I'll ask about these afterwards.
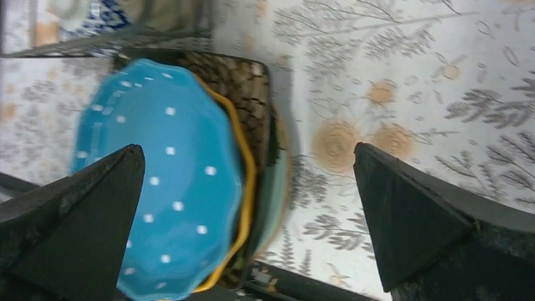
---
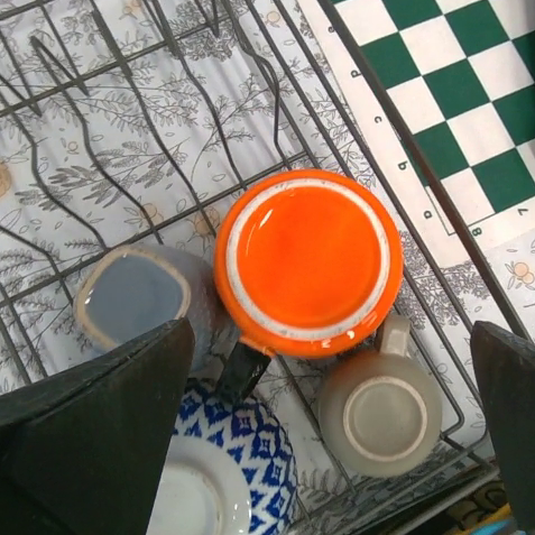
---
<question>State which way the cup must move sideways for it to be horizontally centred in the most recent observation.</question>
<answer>Left</answer>
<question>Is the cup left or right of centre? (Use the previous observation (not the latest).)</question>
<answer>Left</answer>
